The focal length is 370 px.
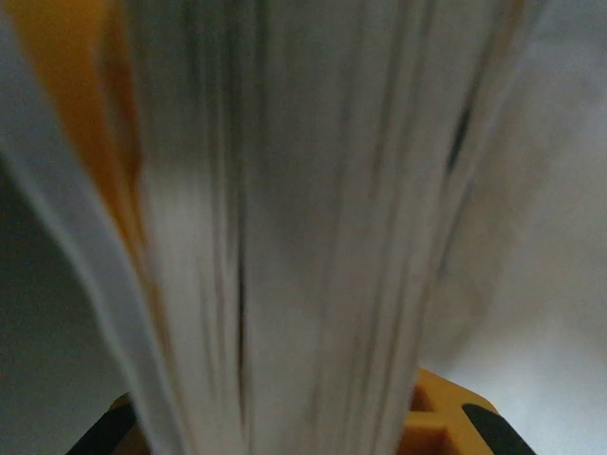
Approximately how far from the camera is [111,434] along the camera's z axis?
0.181ft

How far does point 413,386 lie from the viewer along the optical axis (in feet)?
0.21

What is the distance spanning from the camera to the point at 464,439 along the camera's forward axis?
0.177ft

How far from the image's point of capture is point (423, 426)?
2.24 inches

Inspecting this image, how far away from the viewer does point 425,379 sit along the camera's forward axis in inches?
2.74

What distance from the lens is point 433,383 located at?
69mm

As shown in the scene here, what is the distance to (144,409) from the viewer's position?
0.06 metres

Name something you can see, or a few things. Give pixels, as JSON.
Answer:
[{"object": "yellow book", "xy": [285, 237]}]

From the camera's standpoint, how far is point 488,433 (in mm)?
56
